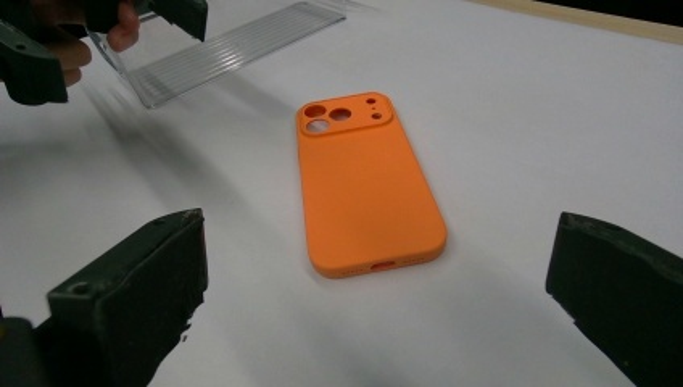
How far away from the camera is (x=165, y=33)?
1.136ft

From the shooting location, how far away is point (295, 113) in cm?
29.3

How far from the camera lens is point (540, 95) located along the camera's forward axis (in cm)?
27.3

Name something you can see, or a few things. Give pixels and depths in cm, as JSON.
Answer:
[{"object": "tray", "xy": [232, 49], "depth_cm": 38.7}, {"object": "case", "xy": [366, 186], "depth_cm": 21.2}]

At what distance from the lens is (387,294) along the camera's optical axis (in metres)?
0.176

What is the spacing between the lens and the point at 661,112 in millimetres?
245

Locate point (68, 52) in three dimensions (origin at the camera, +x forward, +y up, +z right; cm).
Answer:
(22.6, 9.3, -17.8)

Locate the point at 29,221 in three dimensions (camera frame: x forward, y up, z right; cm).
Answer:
(24.1, -1.9, -21.7)

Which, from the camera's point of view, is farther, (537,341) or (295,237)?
(295,237)

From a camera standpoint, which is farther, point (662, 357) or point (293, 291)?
point (293, 291)

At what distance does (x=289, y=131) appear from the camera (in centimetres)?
27.8

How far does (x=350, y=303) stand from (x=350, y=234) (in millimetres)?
36

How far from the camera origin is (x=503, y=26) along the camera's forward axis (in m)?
0.360

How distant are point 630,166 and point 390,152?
0.148 meters

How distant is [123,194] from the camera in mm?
250

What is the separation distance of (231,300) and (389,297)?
0.082 metres

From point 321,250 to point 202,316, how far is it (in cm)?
7.0

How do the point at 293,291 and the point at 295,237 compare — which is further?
the point at 295,237
